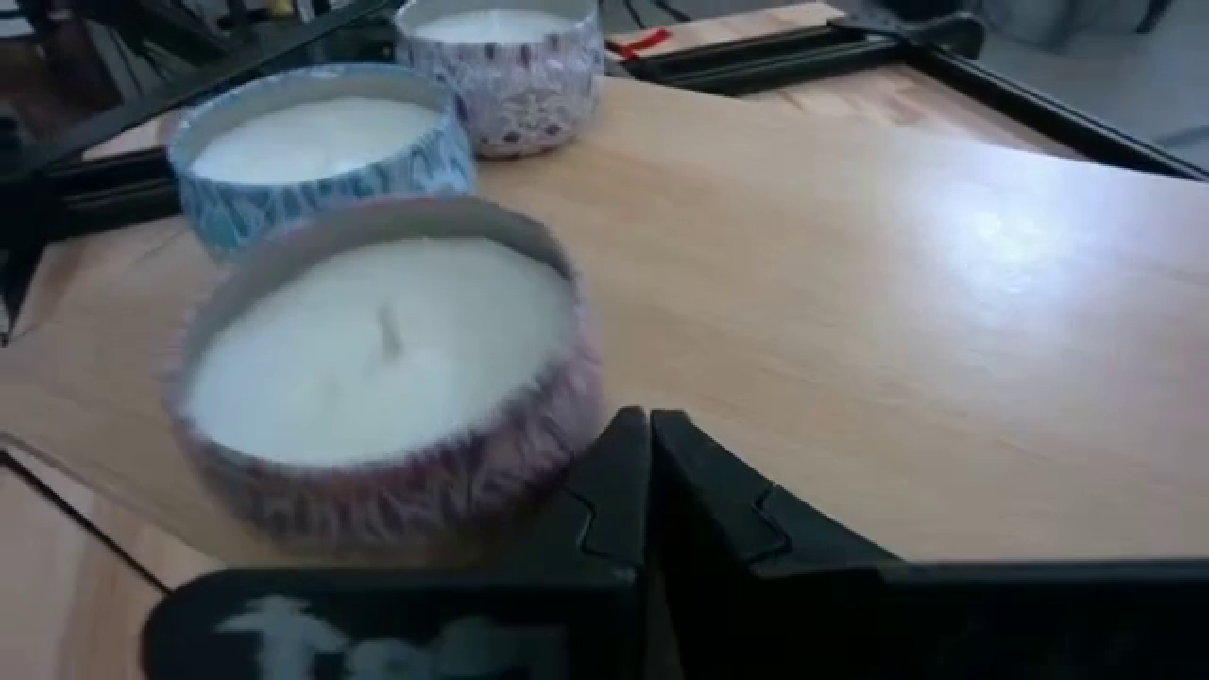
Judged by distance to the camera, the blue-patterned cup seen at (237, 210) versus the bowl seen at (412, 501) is farther.
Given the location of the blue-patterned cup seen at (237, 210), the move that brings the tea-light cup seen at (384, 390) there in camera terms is 3.7 cm left, 3.1 cm up and 2.6 cm forward.
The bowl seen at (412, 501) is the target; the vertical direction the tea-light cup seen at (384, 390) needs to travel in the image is down.
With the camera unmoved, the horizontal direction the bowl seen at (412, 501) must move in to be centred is right.
